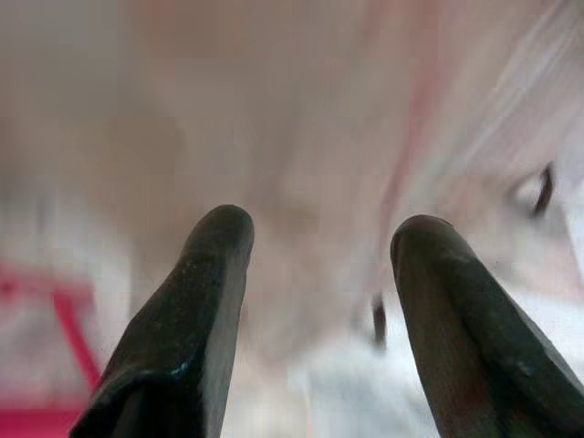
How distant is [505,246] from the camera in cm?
79.7

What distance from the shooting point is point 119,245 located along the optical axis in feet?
2.81

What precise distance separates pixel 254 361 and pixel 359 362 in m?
0.20

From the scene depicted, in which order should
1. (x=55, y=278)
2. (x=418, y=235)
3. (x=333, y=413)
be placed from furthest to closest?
(x=55, y=278) > (x=333, y=413) > (x=418, y=235)

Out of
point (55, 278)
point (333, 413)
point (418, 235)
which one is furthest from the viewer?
point (55, 278)

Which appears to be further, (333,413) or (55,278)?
(55,278)

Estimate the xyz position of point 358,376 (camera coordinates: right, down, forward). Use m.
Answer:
(0.124, 0.300, 0.688)

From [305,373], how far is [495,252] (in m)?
0.48

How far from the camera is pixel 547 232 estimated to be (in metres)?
0.81

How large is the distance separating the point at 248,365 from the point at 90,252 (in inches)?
18.08

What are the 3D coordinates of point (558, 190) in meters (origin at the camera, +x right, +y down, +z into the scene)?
(0.612, -0.060, 0.836)

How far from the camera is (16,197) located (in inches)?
36.23

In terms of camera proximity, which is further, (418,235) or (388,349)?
(388,349)

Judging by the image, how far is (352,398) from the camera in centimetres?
67.3

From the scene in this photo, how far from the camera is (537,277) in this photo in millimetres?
771

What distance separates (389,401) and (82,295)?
0.66 meters

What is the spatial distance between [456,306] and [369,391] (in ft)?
2.26

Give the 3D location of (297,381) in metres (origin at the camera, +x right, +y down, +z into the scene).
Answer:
(0.011, 0.310, 0.687)

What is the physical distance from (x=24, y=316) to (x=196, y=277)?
95.8 cm

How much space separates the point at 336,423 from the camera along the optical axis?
2.154ft

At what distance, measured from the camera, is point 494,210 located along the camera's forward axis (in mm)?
824

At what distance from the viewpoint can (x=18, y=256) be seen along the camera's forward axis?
2.817 ft
